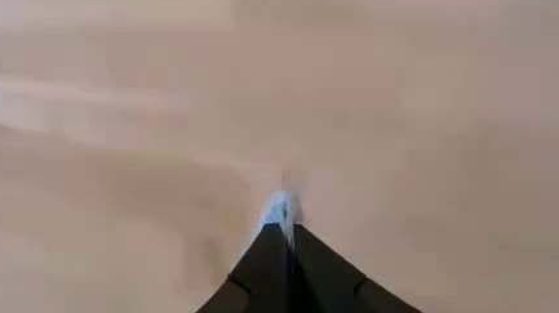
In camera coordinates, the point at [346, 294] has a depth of 0.068 m.
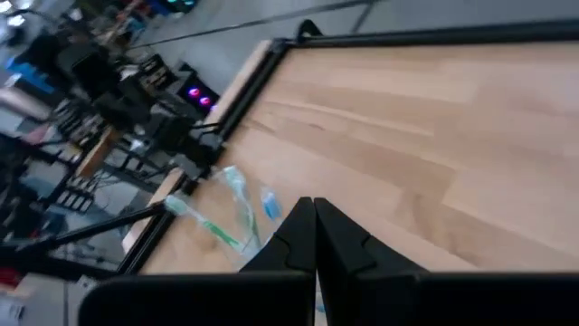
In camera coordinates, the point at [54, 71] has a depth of 0.421 m.
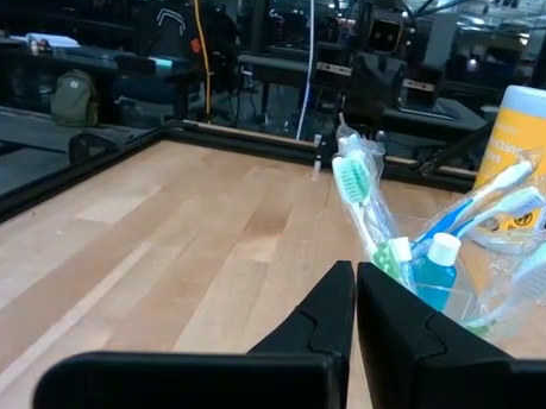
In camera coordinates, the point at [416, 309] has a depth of 0.072 m.
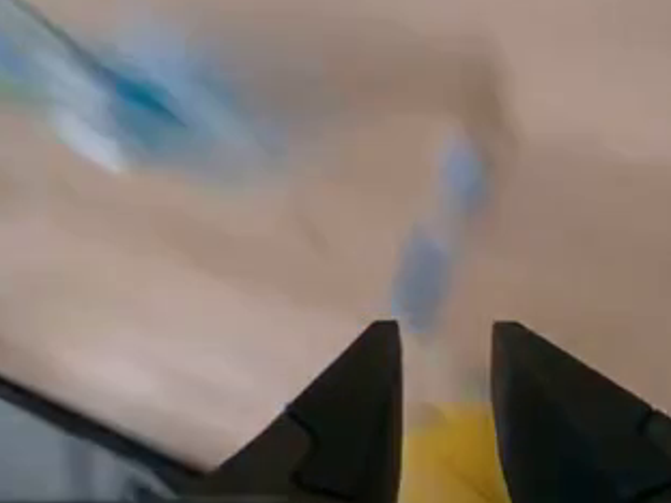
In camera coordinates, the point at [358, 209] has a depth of 0.442 m.
